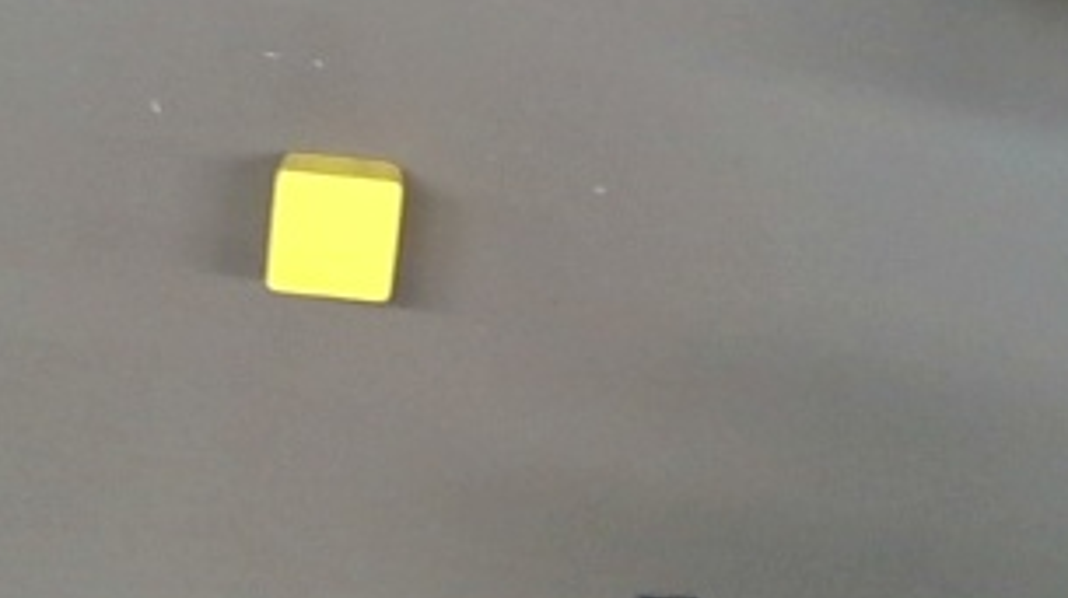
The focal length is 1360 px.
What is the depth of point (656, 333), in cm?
58.7
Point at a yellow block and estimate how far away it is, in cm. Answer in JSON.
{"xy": [334, 236], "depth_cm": 53.6}
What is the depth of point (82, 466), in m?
0.606
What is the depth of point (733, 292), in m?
0.582
